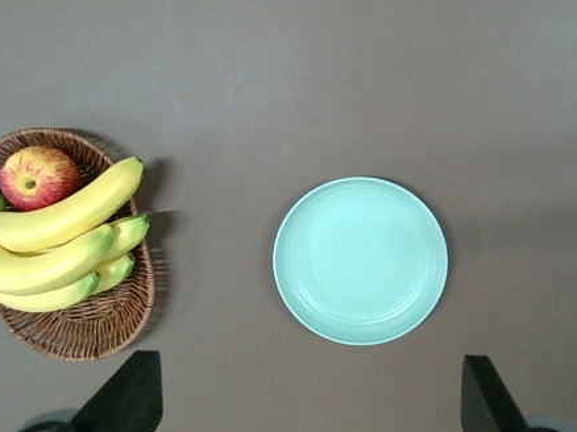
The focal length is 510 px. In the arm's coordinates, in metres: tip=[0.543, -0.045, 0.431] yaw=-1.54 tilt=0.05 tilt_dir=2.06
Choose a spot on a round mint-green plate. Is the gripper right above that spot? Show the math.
Round mint-green plate: pixel (360, 245)
Where the gripper would land: (354, 203)
Gap right in the picture ~ 0.005 m
Gap up in the picture ~ -0.050 m
Picture right, in the arm's axes = (cos(yaw), sin(yaw)) = (cos(-1.54), sin(-1.54)) = (0.031, -1.000)
Picture up, in the arm's axes = (-sin(yaw), cos(yaw)) = (1.000, 0.031)
Move = gap right * picture right + gap up * picture up = 0.005 * (0.031, -1.000) + (-0.050) * (1.000, 0.031) = (-0.050, -0.007) m
Target = tip + move = (0.543, -0.045) + (-0.050, -0.007) = (0.493, -0.052) m
Distance to move = sqrt((-0.050)**2 + (-0.007)**2) = 0.050 m
Lined up (within 0.02 m)? 0.050 >= 0.02, so no
